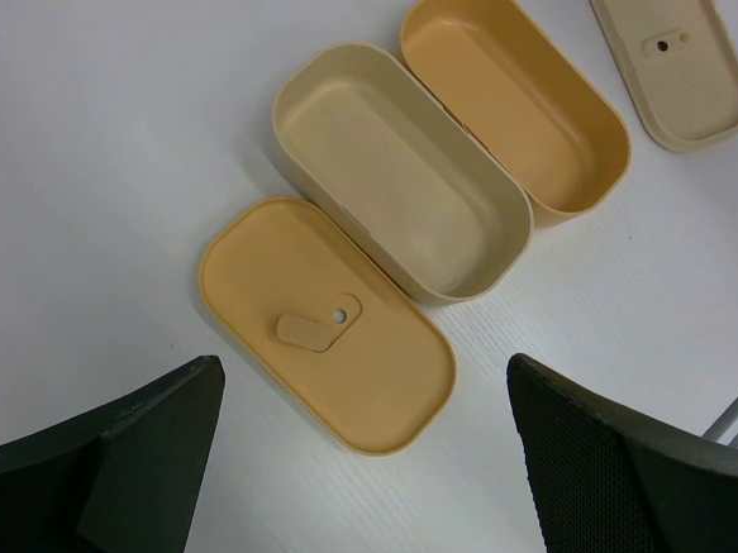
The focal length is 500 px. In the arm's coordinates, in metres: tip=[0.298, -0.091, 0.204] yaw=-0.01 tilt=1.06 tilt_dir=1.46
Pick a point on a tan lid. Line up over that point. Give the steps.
Tan lid: pixel (287, 281)
Going straight down, the gripper lands at: (315, 382)
Gap right in the picture ≈ -0.020 m
Gap up in the picture ≈ 0.067 m
Picture right, in the arm's axes = (cos(yaw), sin(yaw)) = (cos(-0.01), sin(-0.01)) = (1.000, -0.010)
Picture up, in the arm's axes = (-sin(yaw), cos(yaw)) = (0.010, 1.000)
Move = gap right · picture right + gap up · picture up = -0.020 · (1.000, -0.010) + 0.067 · (0.010, 1.000) = (-0.019, 0.067) m
Goal = tip + move = (0.298, -0.091) + (-0.019, 0.067) = (0.279, -0.024) m
Length of the move = √((-0.019)² + 0.067²) = 0.070 m
Lined up before moving (within 0.02 m)? 0.070 ≥ 0.02, so no
